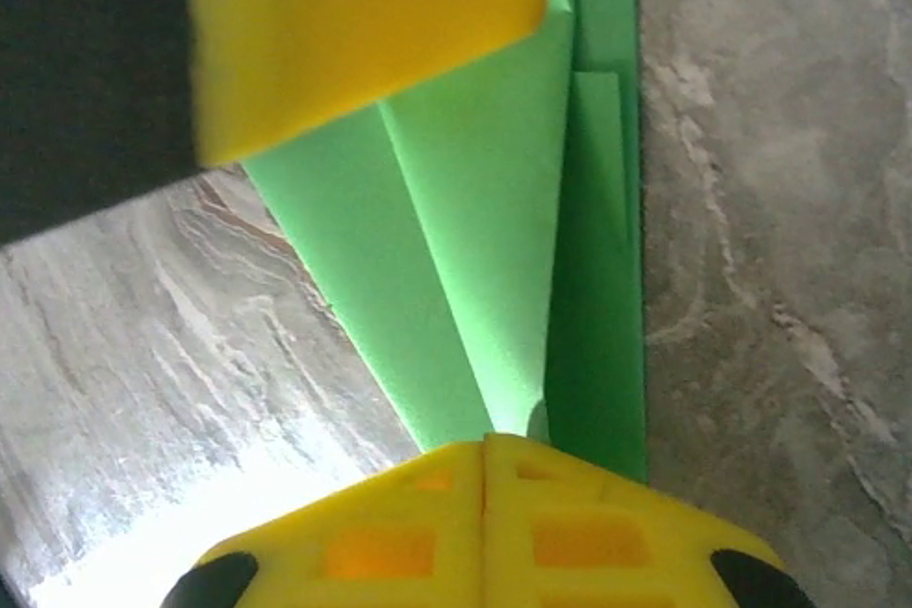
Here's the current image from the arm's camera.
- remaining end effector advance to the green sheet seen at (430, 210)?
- roughly 2.6 centimeters
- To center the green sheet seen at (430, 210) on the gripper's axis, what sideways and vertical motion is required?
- 0.8 centimeters to the left and 2.6 centimeters up
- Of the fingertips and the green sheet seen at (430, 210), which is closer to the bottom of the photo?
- the fingertips
